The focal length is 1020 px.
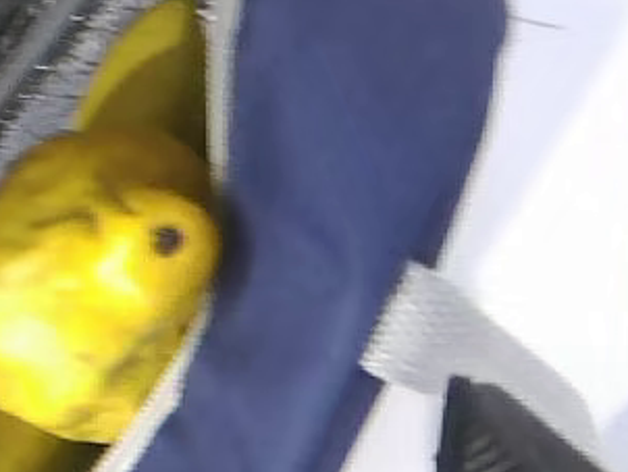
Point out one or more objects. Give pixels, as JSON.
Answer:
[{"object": "bag", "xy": [356, 92]}, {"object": "pear", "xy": [75, 300]}, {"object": "banana", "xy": [150, 61]}]

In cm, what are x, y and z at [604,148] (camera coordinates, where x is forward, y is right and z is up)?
(33.1, 8.9, 2.7)

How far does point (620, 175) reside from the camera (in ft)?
1.078

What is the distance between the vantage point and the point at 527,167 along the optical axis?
1.099 ft

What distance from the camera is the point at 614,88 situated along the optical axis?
33.4 centimetres

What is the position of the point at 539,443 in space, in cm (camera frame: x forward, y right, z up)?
(10.3, 2.2, -2.0)

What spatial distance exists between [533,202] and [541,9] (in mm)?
65

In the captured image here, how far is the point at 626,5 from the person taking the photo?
0.337 metres

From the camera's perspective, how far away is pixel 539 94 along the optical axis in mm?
339

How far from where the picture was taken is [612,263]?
0.323 metres

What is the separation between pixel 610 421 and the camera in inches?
12.26

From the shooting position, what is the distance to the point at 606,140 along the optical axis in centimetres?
33.2
